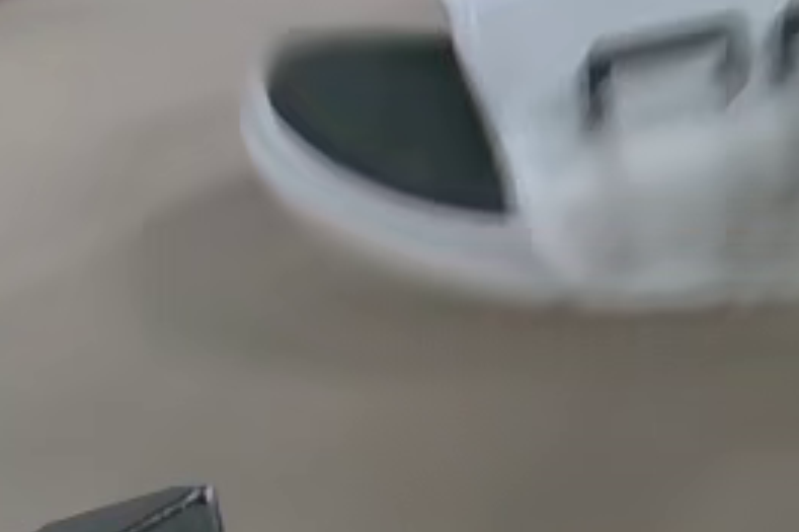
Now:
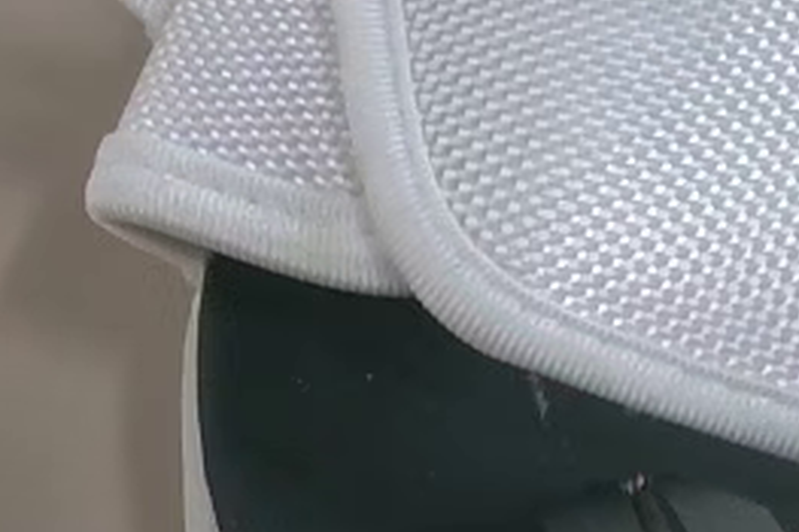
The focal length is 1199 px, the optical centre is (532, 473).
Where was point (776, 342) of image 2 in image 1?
out of view
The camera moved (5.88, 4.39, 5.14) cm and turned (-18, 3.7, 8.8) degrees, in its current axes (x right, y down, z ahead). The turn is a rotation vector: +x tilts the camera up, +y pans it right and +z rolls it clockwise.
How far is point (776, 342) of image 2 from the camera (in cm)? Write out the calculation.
In image 1: out of view, so can't triangulate
Estimated depth ≈ 9.9 cm
